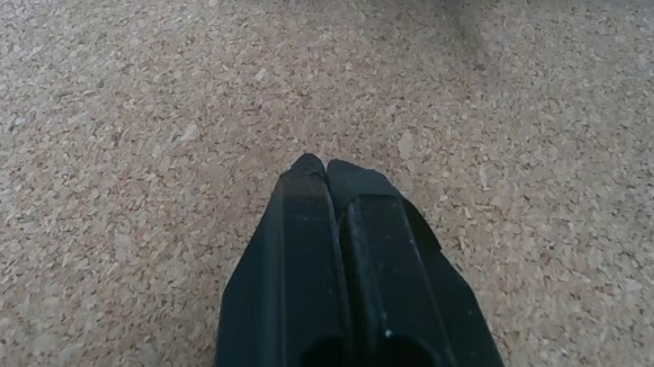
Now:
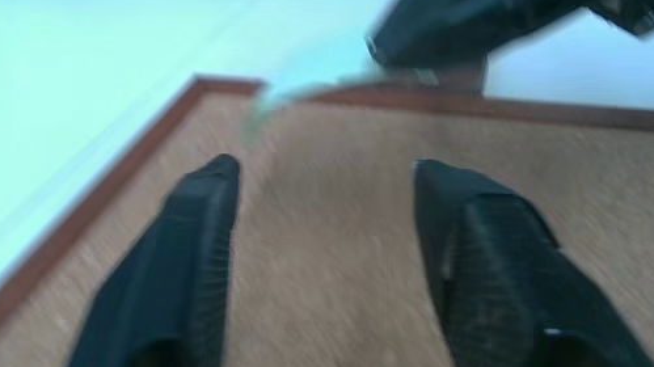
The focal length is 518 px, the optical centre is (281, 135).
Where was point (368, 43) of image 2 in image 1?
moved
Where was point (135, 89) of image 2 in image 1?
out of view
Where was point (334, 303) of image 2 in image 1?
[135, 70]
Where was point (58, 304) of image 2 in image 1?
out of view
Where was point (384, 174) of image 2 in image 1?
out of view
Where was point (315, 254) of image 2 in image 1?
[126, 16]
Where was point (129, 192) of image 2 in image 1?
out of view
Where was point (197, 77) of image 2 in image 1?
out of view
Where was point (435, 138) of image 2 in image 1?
out of view
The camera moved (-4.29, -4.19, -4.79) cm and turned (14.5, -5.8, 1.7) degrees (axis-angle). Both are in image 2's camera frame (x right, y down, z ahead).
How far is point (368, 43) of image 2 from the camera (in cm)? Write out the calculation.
Same point in image 1: it moved, so can't triangulate
Estimated depth: about 15.1 cm
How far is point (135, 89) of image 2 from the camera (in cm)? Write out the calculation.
Same point in image 1: out of view, so can't triangulate
Estimated depth: about 36.8 cm
